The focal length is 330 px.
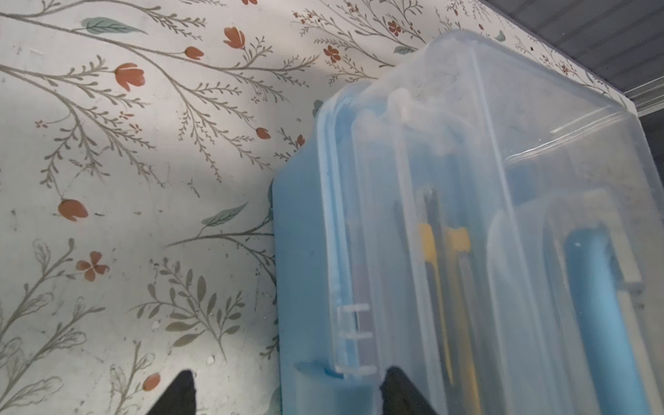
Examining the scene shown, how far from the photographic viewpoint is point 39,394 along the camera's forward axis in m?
0.118

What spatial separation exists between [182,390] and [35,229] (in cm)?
10.9

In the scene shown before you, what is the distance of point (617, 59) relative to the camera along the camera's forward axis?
0.611m

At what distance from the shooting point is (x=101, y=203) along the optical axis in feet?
0.474

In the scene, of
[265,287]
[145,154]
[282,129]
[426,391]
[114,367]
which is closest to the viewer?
[426,391]

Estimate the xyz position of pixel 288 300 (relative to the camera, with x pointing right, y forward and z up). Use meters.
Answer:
(-0.024, 0.172, -0.046)

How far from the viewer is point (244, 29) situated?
0.712 ft

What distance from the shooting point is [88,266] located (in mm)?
136

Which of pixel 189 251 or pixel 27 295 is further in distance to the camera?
pixel 189 251

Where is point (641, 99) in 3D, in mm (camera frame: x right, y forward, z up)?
(570, 691, 189)

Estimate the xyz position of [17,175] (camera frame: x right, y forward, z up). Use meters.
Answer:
(-0.140, 0.128, 0.013)

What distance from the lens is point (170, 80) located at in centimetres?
17.8

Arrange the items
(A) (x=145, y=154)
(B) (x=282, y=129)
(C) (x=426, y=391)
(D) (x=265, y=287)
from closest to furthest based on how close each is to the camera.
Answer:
(C) (x=426, y=391) → (A) (x=145, y=154) → (D) (x=265, y=287) → (B) (x=282, y=129)

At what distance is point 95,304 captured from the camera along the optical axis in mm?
135

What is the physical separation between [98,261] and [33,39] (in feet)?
0.359

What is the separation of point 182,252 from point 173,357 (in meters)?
0.047

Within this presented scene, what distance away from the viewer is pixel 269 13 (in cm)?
23.3

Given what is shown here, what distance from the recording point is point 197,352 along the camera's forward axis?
6.09 inches

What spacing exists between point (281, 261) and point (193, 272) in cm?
4.7

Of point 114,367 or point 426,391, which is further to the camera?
point 114,367

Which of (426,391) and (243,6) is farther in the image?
(243,6)

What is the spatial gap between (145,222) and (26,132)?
0.213 feet

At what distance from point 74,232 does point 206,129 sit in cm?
8.4
